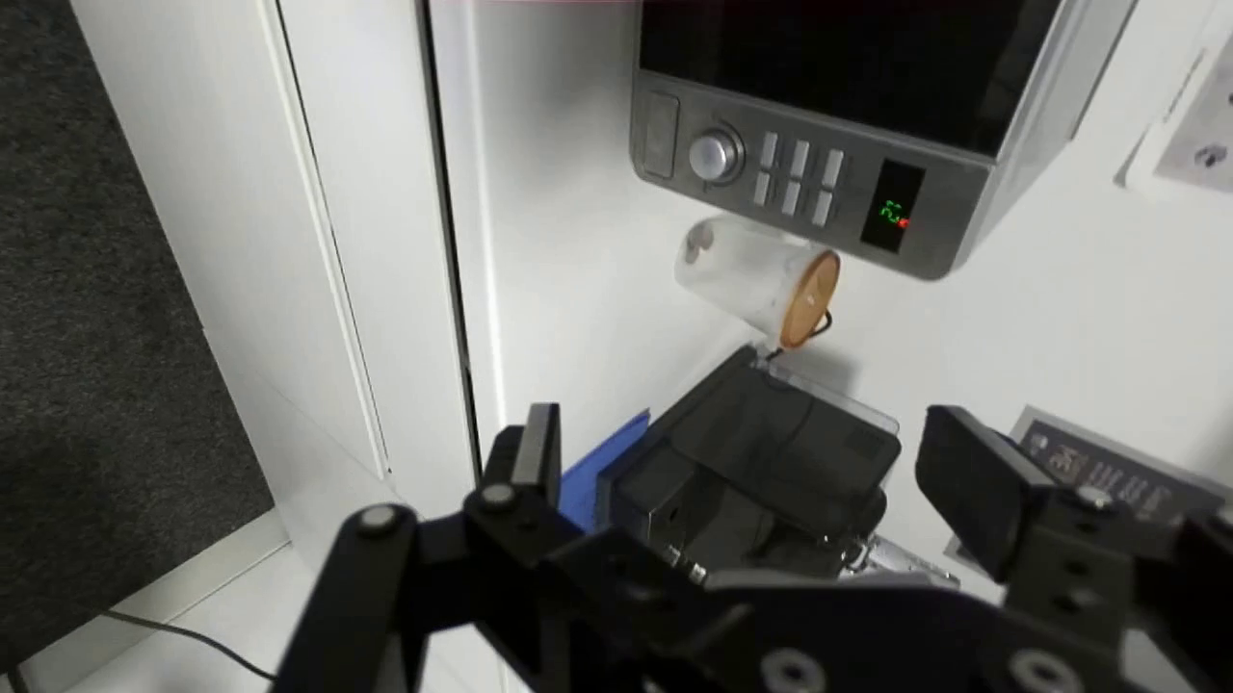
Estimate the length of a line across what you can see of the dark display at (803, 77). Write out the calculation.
Physical span ≈ 20.7 cm
Opposite edges: (678, 77), (1028, 77)
Span in the image = 1028 - 678 = 350 px
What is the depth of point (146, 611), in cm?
151.6
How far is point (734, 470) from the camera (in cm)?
78.2
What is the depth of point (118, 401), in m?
1.170
